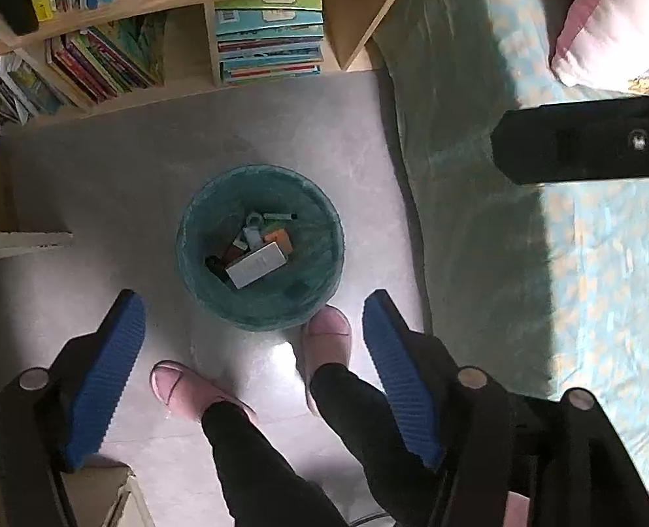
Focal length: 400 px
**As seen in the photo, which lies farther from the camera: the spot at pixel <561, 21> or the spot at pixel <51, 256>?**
The spot at pixel <51, 256>.

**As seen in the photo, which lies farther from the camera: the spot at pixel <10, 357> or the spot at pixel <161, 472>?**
The spot at pixel <161, 472>.

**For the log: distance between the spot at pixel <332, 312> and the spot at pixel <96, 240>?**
About 20.5 inches.

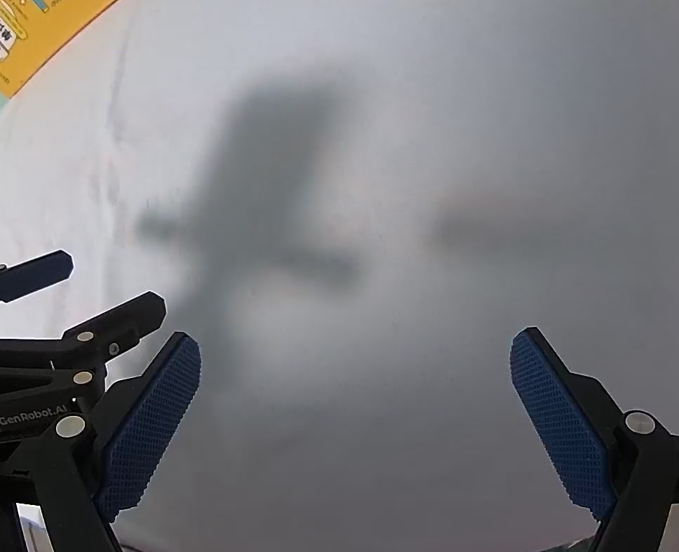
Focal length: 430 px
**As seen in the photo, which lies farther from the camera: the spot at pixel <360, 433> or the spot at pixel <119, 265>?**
The spot at pixel <119, 265>.

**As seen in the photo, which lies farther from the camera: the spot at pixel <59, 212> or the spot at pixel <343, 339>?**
The spot at pixel <59, 212>.

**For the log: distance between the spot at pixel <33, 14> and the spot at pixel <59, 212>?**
About 13.9 inches.

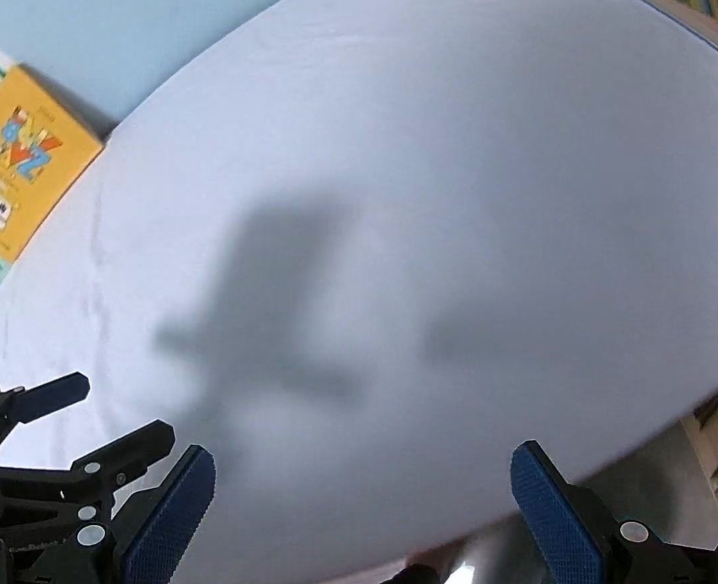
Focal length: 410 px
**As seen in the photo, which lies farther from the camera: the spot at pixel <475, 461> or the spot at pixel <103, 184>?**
The spot at pixel <103, 184>.

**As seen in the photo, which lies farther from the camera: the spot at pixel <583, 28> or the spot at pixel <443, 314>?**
The spot at pixel <583, 28>.

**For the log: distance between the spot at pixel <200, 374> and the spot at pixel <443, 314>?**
About 6.6 inches.

